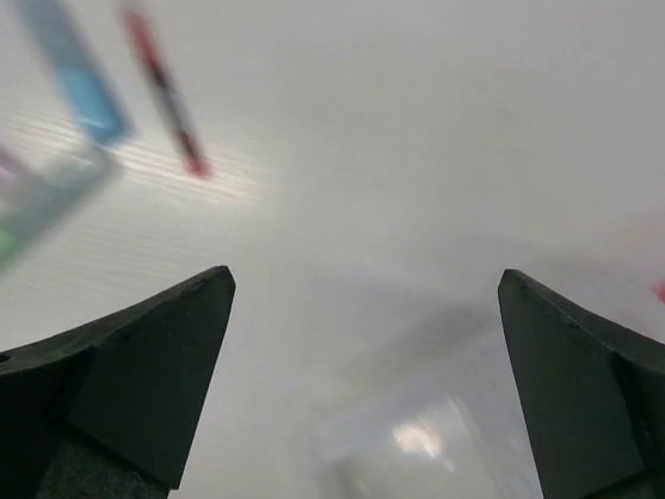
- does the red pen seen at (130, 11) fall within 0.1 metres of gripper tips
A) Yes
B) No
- B) No
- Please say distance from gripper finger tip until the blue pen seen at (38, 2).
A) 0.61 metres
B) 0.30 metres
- B) 0.30 metres
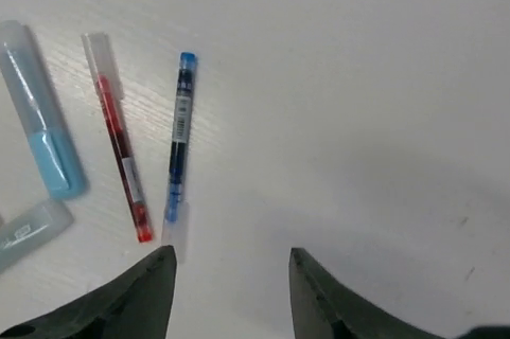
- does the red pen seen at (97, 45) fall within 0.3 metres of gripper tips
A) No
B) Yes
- B) Yes
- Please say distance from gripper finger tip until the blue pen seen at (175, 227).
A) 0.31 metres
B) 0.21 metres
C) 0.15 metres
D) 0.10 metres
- C) 0.15 metres
